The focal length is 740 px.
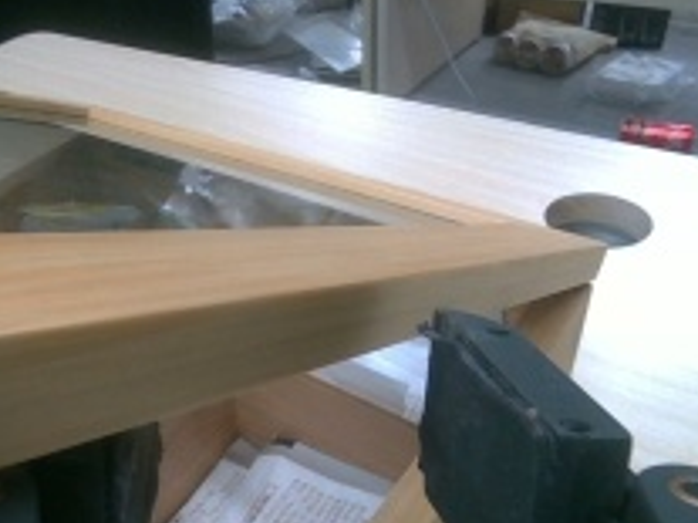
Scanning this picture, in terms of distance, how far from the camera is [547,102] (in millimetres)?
1839

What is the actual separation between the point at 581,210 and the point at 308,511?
0.258m

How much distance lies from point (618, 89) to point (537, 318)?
5.757 feet

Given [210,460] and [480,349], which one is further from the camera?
[210,460]

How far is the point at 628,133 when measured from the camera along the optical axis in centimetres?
167.4

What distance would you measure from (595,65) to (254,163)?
6.113ft

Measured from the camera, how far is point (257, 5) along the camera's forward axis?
223.8 centimetres

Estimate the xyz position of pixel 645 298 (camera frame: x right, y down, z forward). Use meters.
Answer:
(0.127, 0.017, 0.345)

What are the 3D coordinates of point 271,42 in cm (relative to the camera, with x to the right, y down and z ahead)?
(-23.3, -62.9, 215.3)

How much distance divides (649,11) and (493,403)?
217.9 centimetres

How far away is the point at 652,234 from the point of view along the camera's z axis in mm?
383

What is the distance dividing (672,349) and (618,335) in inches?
0.79

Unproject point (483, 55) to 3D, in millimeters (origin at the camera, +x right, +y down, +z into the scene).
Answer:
(341, -539, 2066)

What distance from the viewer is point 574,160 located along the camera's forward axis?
443 mm

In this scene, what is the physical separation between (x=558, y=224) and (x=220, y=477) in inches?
9.35

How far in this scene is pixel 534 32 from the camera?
201.0 cm

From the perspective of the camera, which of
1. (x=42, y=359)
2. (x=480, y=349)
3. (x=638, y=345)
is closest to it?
(x=42, y=359)

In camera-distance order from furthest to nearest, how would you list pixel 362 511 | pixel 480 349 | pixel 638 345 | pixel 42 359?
pixel 638 345 → pixel 362 511 → pixel 480 349 → pixel 42 359

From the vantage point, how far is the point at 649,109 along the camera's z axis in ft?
5.865

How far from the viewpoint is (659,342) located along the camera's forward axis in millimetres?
323

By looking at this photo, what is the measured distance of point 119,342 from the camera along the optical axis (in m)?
0.067

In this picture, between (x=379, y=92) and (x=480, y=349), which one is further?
(x=379, y=92)

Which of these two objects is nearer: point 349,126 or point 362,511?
point 362,511
